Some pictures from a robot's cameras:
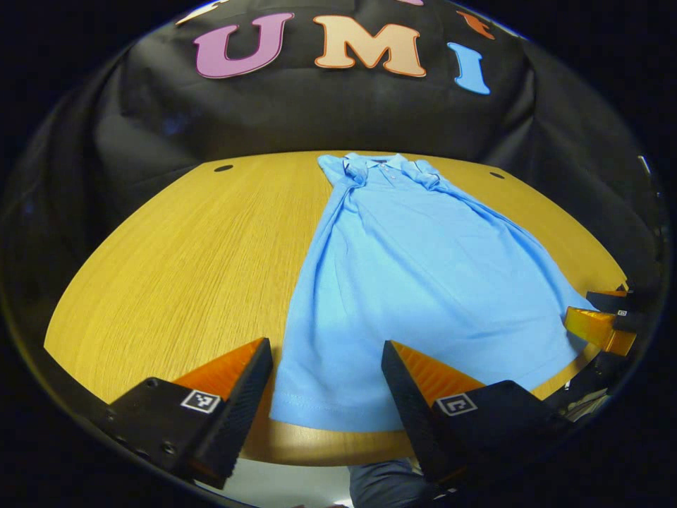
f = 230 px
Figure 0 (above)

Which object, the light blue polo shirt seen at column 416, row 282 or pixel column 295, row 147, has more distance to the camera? pixel column 295, row 147
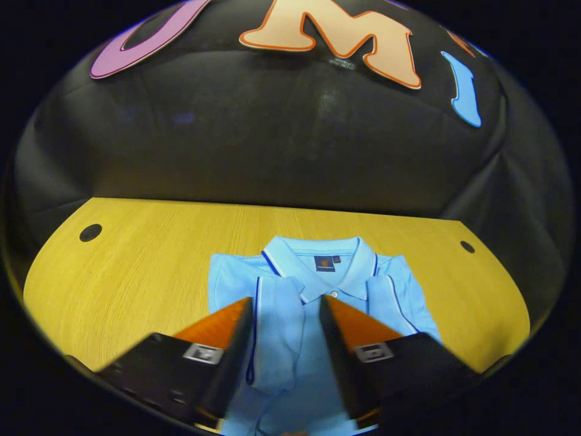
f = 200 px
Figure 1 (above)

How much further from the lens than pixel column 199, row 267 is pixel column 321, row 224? 12.5 centimetres
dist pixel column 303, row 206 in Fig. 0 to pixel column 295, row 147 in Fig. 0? 40.8 centimetres
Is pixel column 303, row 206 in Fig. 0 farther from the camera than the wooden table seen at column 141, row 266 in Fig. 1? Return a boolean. true
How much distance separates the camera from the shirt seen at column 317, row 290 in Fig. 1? 19.7 centimetres
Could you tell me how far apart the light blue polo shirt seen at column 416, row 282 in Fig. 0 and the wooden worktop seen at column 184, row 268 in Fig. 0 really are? 24.6 centimetres
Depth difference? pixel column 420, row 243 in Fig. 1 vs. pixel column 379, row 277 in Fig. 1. 10.6 centimetres
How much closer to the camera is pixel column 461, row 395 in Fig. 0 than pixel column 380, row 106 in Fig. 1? 17.9 centimetres
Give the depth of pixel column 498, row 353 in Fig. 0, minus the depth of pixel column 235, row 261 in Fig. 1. -6.9 centimetres
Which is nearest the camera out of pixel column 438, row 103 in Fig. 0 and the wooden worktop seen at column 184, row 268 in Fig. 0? the wooden worktop seen at column 184, row 268 in Fig. 0
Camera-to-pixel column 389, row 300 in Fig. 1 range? 17.2 centimetres
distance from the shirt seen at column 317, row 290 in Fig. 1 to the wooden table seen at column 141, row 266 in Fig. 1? 22.0 centimetres
